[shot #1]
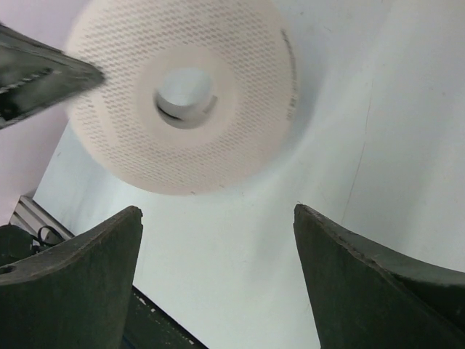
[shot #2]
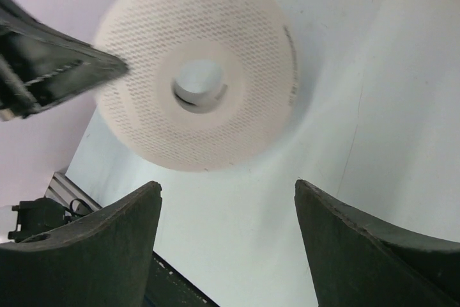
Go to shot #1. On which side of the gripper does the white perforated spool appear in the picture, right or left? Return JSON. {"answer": "left"}
